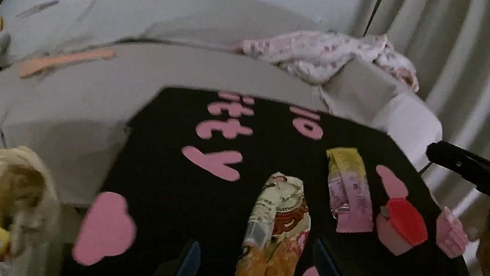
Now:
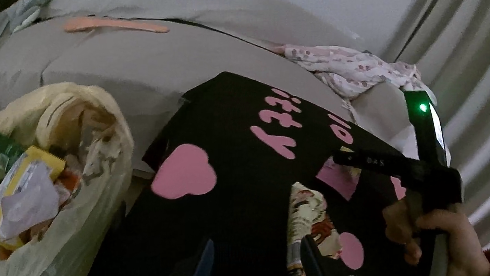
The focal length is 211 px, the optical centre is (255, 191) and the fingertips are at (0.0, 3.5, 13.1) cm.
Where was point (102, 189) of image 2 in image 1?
[27, 265]
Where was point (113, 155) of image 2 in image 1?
[33, 225]
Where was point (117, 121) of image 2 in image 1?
[44, 180]
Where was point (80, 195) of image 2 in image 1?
[12, 274]
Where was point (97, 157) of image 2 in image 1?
[19, 232]
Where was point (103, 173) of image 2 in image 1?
[25, 248]
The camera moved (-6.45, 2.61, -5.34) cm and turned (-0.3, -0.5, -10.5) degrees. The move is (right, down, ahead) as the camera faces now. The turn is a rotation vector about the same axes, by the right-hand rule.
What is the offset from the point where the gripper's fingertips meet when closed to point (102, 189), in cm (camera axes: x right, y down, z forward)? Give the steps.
Match in image 1: (27, 265)
Lens distortion: too large to triangulate
Depth by eye ≈ 13.7 cm
Right of the camera ≈ -12.3 cm
Down from the camera ≈ -0.1 cm
Offset = (right, down, depth) - fingertips = (-12.3, -0.1, 13.7) - (0.0, 3.5, 13.1) = (-12.3, -3.6, 0.6) cm
Between the fingers? no
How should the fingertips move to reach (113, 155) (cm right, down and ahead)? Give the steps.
Match in image 1: (33, 225)
Lens distortion: too large to triangulate
Depth by eye ≈ 16.0 cm
Right of the camera ≈ -13.1 cm
Down from the camera ≈ -3.2 cm
Offset = (right, down, depth) - fingertips = (-13.1, -3.2, 16.0) - (0.0, 3.5, 13.1) = (-13.1, -6.7, 2.9) cm
Between the fingers? no
